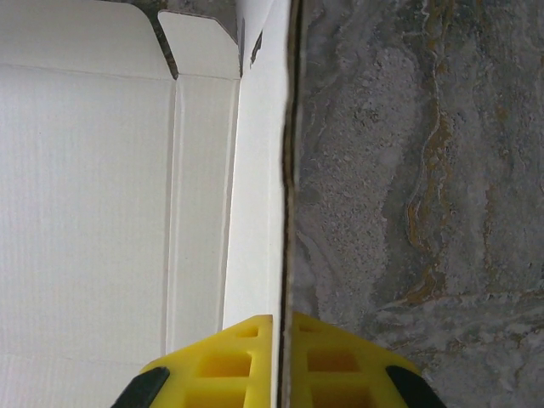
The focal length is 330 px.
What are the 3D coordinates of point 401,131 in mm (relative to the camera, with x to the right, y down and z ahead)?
(80, -45, 205)

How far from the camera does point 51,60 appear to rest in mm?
188

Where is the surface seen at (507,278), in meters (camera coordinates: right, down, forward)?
(0.160, 0.051, 0.224)

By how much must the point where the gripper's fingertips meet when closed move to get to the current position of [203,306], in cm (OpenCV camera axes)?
(-4.7, 3.2, 12.5)

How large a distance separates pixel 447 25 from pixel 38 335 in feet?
1.05

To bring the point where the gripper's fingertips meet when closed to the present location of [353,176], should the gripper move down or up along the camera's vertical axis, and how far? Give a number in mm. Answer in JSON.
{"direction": "up", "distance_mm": 53}

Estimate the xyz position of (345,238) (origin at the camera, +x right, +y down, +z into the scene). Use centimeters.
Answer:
(4.7, 2.2, 21.6)

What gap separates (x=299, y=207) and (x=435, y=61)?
120 mm

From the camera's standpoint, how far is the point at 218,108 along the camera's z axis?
19.8 centimetres

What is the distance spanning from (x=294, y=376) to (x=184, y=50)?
178 millimetres

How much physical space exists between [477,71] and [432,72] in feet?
0.09

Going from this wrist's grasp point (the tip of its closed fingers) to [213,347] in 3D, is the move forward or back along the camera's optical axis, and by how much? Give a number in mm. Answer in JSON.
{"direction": "back", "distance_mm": 21}

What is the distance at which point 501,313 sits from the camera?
22.9 cm

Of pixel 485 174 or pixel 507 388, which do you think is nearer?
pixel 485 174

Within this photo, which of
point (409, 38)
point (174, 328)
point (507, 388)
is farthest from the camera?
point (507, 388)

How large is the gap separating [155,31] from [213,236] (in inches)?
4.93

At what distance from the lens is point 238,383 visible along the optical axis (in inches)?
2.33

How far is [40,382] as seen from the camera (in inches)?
8.59

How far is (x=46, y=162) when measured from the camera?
0.648 feet

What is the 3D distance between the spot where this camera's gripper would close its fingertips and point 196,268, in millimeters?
130

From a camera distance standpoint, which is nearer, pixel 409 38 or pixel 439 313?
pixel 409 38

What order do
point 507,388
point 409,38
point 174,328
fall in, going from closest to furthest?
point 409,38
point 174,328
point 507,388

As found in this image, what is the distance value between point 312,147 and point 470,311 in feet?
0.52

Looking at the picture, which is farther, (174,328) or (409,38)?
(174,328)

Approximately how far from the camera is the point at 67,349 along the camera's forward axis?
216 millimetres

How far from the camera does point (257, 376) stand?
0.199 ft

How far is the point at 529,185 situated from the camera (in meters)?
0.21
